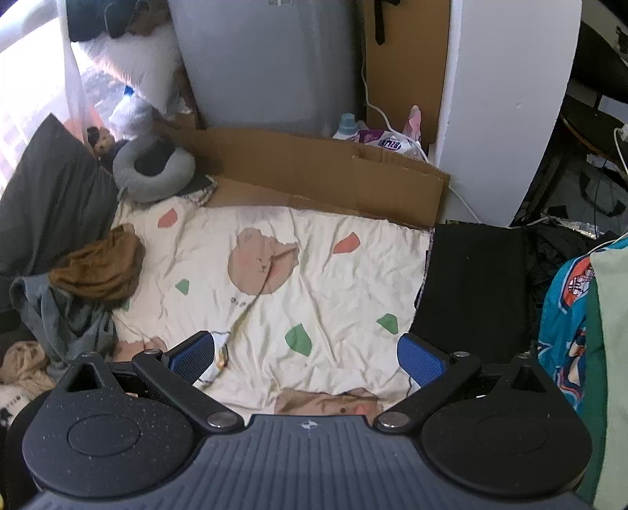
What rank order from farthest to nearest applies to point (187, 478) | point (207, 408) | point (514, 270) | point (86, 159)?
point (86, 159)
point (514, 270)
point (207, 408)
point (187, 478)

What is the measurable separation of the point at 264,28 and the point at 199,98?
1.162 feet

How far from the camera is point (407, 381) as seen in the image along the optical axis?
529 millimetres

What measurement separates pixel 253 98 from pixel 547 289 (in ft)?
2.994

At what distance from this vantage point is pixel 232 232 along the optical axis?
0.810 meters

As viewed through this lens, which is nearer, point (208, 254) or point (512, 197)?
point (512, 197)

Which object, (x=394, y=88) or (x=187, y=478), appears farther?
(x=394, y=88)

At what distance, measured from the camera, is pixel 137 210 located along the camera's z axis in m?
0.831

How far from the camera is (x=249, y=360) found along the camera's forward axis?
60.0 cm

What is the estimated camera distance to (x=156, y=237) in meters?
0.800

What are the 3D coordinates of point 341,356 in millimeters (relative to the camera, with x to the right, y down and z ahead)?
(65, 195, 593)

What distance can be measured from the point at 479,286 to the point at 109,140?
1.207 m

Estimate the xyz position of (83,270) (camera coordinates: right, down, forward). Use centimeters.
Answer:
(-62.0, 1.8, 61.8)

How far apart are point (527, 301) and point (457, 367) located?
0.635 metres

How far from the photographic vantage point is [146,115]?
0.775m

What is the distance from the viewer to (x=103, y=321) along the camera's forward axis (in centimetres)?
63.3

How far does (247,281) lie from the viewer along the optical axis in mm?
717

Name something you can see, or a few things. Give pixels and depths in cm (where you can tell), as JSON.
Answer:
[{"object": "teal patterned bag", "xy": [565, 314]}, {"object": "black cloth", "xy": [475, 286], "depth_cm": 54.6}]
